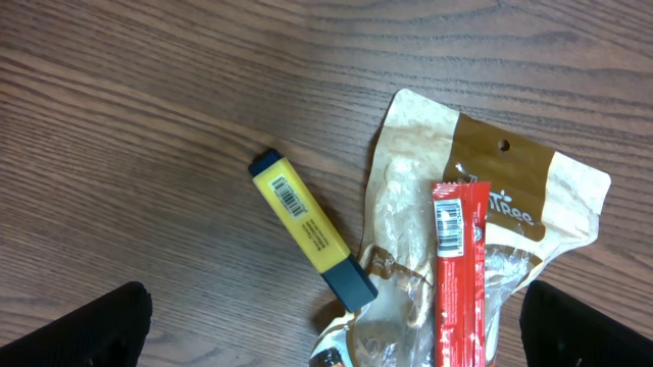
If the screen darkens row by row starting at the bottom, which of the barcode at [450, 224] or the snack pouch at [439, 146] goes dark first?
the barcode
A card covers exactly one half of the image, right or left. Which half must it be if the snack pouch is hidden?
right
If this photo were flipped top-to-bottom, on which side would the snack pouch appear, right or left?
right
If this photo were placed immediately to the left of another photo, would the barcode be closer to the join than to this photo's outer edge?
yes
